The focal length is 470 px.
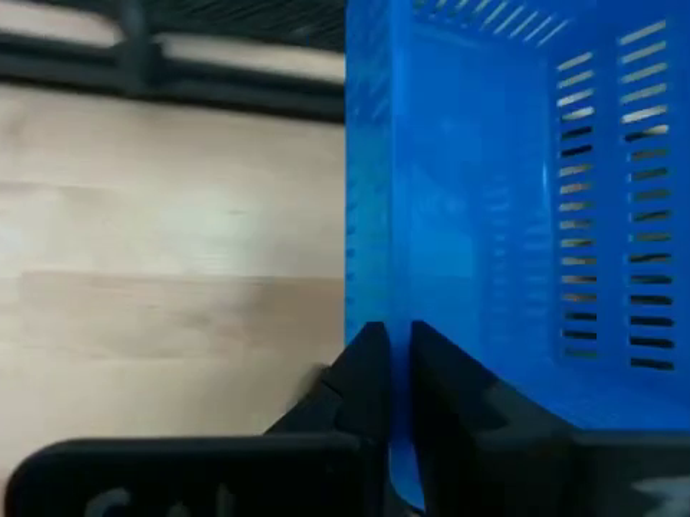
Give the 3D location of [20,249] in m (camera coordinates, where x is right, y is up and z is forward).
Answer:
(-0.165, 0.005, 0.236)

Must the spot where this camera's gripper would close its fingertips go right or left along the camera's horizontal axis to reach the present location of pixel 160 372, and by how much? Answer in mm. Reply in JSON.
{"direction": "left", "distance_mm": 109}

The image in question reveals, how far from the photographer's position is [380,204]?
11.0cm

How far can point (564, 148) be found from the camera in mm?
202

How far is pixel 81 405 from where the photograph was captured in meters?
0.23

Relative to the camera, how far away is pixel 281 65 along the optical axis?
11.15 inches

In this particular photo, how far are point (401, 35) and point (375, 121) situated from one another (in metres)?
0.02

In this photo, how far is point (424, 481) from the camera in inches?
3.18

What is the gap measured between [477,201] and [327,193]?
4.64 inches

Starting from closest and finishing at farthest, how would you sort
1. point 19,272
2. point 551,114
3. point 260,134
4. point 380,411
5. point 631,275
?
point 380,411, point 631,275, point 551,114, point 19,272, point 260,134

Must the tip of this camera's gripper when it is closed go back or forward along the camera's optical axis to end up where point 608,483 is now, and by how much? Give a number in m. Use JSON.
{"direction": "back", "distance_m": 0.074}

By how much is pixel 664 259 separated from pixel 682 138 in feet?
0.14

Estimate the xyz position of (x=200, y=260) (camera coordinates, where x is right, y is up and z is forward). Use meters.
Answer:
(-0.081, -0.001, 0.260)

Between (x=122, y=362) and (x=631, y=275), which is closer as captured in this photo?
(x=631, y=275)

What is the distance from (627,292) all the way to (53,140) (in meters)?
0.28

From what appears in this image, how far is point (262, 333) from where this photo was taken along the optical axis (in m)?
0.26

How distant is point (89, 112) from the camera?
255mm

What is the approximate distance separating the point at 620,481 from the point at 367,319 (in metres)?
0.08

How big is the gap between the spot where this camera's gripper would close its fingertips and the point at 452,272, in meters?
0.08

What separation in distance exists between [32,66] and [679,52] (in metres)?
0.29

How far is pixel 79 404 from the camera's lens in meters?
0.23

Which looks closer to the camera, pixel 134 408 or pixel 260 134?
pixel 134 408

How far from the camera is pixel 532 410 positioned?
0.211 feet

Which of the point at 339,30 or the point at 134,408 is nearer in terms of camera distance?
the point at 134,408

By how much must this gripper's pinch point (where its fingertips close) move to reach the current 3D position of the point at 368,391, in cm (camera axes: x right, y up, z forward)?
(-0.7, 0.0, -3.8)

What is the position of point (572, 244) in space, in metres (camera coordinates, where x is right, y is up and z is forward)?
(0.097, 0.006, 0.197)

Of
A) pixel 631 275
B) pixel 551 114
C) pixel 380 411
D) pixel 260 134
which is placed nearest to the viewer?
pixel 380 411
